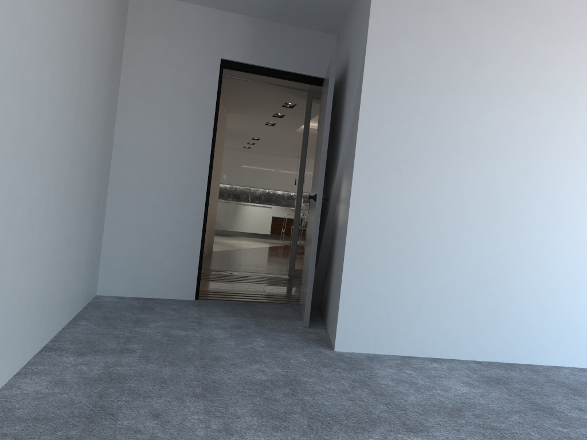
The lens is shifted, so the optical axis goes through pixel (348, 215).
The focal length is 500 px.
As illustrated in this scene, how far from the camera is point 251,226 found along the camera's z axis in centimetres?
1463

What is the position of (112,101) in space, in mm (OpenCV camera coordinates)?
(-1809, -872, 3861)

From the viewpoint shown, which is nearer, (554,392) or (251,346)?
(554,392)

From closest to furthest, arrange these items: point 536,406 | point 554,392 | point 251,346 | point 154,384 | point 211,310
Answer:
1. point 154,384
2. point 536,406
3. point 554,392
4. point 251,346
5. point 211,310

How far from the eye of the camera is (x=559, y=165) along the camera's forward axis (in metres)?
3.36

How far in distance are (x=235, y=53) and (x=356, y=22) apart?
4.15 ft

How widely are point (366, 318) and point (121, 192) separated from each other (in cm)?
234

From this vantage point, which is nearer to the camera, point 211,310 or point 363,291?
point 363,291

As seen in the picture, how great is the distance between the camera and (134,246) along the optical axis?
417 centimetres

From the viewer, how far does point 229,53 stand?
14.3ft

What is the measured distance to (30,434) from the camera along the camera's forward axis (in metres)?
1.68

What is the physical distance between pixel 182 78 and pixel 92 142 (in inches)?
47.9

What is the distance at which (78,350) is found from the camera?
2.62 m

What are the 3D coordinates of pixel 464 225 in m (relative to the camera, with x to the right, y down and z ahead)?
(0.75, 0.07, 3.26)

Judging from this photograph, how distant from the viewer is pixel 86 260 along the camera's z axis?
11.6 feet

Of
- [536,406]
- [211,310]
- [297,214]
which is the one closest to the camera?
[536,406]

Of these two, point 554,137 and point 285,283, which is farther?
point 285,283

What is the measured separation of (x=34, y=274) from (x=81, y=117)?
1020 millimetres

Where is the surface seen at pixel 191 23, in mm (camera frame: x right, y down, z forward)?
(-1331, -1620, 4258)

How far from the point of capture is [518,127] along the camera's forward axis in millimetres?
3315

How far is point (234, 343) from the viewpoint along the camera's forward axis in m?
3.08

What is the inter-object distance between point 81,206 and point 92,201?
35cm

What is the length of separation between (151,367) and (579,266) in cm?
271
